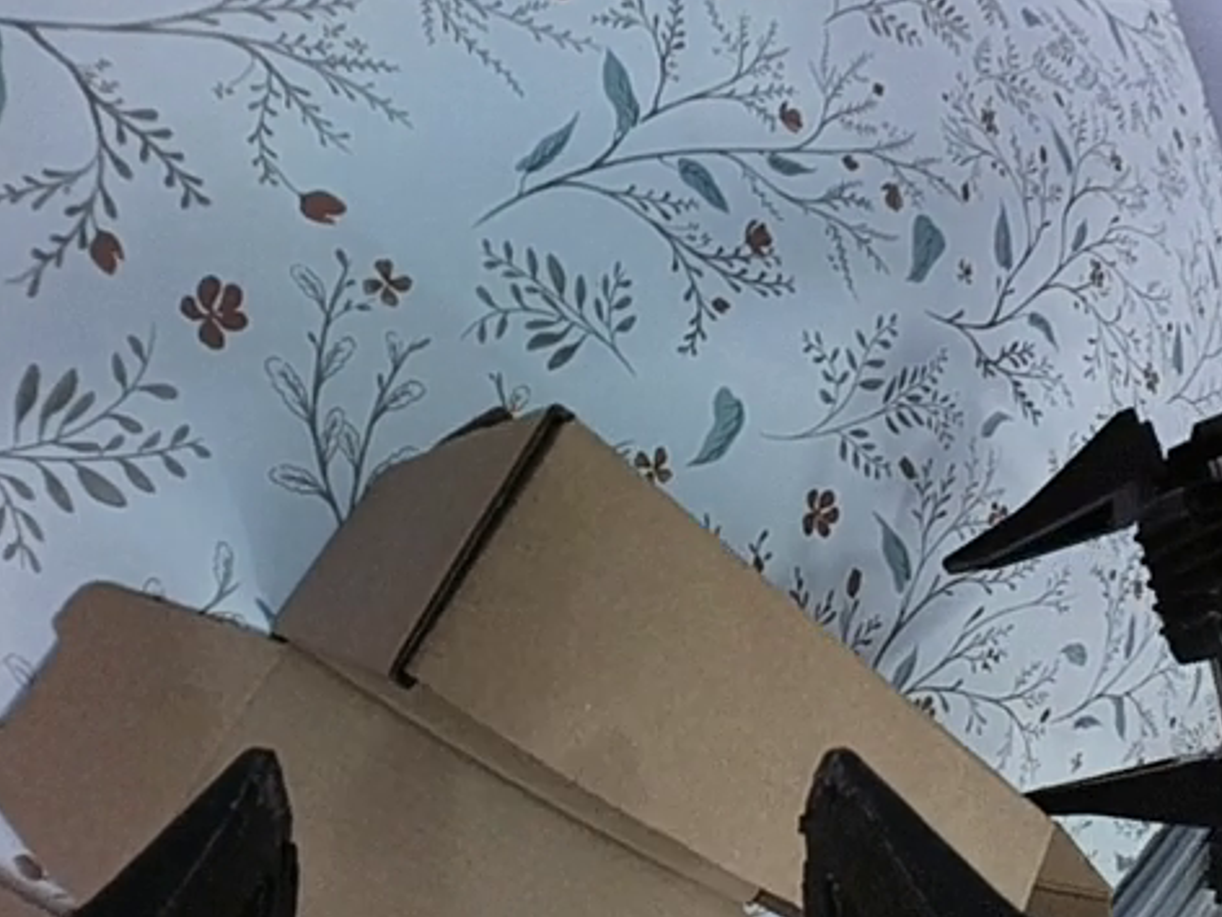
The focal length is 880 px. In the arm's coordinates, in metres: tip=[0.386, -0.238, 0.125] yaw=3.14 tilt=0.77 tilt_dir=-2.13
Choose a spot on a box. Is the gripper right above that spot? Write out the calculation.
Box: pixel (550, 724)
Where the gripper would land: (318, 654)
Gap right in the image ≈ 0.016 m
Gap up in the image ≈ 0.002 m
Image right, in the arm's axes = (cos(yaw), sin(yaw)) = (cos(3.14), sin(3.14)) = (-1.000, 0.002)
Image up, in the arm's axes = (-sin(yaw), cos(yaw)) = (-0.002, -1.000)
Move = gap right × image right + gap up × image up = 0.016 × (-1.000, 0.002) + 0.002 × (-0.002, -1.000) = (-0.016, -0.002) m
Goal = tip + move = (0.386, -0.238) + (-0.016, -0.002) = (0.370, -0.240) m
Distance to move = √((-0.016)² + (-0.002)²) = 0.016 m
Lined up (within 0.02 m)? 0.016 < 0.02, so yes
